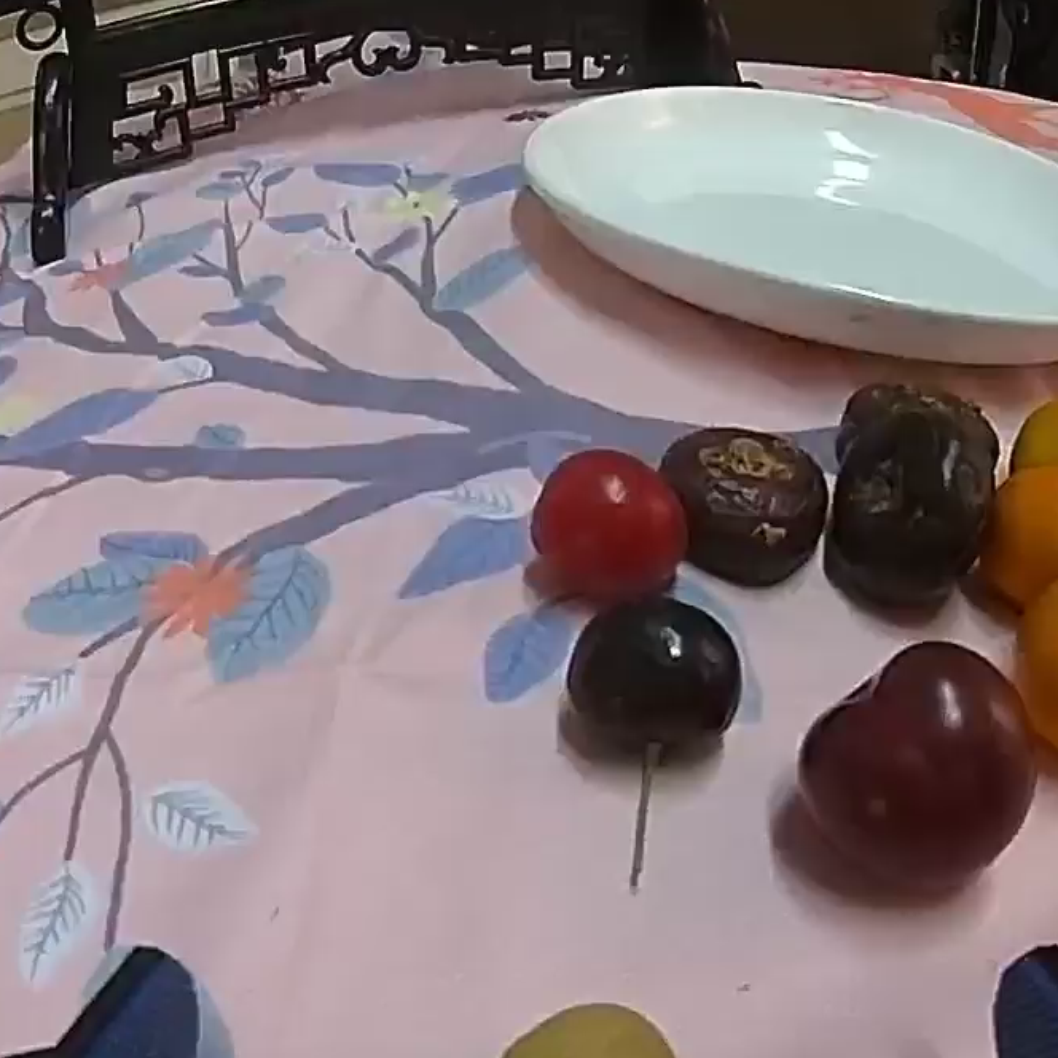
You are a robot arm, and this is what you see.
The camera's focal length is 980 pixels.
> Please say whether the red tomato seen at column 604, row 528 appears left or right of the white plate seen at column 826, row 219 in the photo.
left
> Is the width of the dark cherry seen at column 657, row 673 smaller than 2cm? Reply YES or NO.
NO
> relative to the dark cherry, is the yellow fruit seen at column 1055, row 521 left or right in the picture?
right
> quick depth q: does the dark cherry need to go farther from the cam or closer to the cam to get to the white plate seen at column 826, row 219?
farther
> So to get the red tomato seen at column 604, row 528 to the white plate seen at column 826, row 219, are we moving it closer to the camera or farther from the camera?
farther
